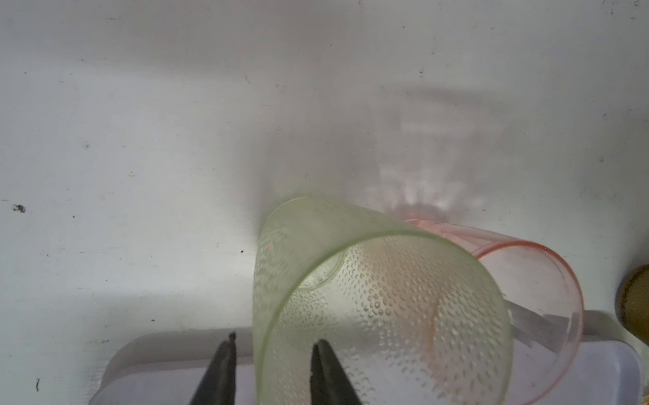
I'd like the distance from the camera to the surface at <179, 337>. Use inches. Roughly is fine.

8

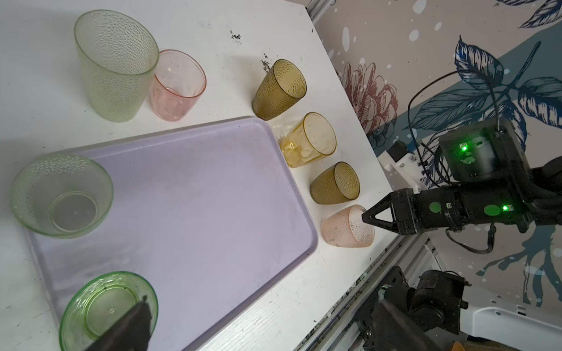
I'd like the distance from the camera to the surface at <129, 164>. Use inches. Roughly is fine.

12

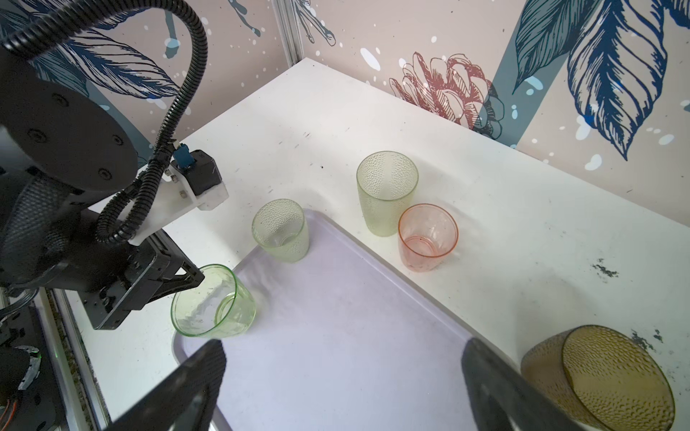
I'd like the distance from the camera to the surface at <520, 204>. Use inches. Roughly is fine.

16

